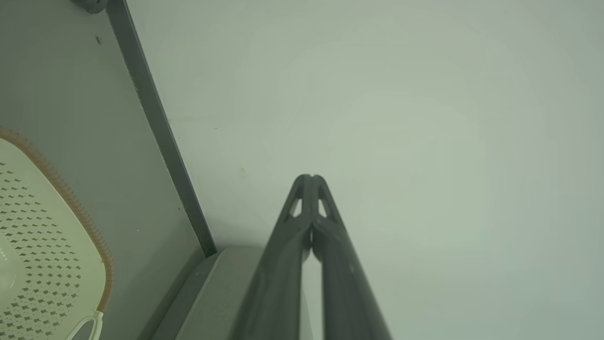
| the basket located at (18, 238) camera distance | 36 centimeters |
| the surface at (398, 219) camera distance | 71 centimeters |
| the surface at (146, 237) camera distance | 65 centimeters |
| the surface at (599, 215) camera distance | 60 centimeters |
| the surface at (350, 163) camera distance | 66 centimeters |
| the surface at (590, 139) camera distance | 53 centimeters |
